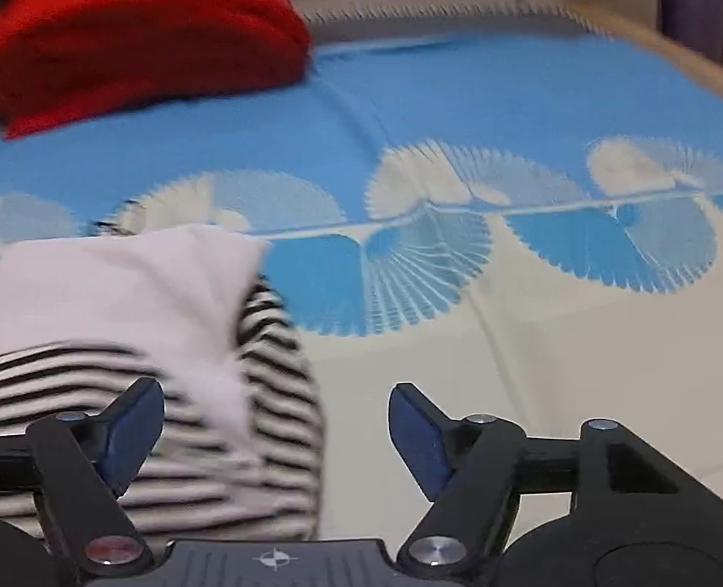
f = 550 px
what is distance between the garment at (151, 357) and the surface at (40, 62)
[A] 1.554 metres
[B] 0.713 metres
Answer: [B]
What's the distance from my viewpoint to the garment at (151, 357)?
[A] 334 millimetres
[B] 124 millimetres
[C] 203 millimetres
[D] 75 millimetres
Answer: [A]
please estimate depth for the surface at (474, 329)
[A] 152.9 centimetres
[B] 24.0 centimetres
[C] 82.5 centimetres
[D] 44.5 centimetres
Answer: [D]
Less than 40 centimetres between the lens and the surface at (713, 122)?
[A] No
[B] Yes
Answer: [A]
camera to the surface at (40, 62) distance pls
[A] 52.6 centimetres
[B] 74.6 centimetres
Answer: [B]
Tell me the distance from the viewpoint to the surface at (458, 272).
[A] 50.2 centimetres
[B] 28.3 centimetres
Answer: [A]
